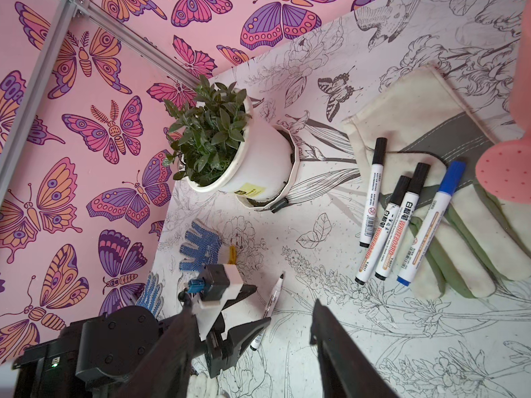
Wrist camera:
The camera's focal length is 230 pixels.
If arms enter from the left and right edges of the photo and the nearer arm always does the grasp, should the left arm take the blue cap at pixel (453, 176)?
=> no
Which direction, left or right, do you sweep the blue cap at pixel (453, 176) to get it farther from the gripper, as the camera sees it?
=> right
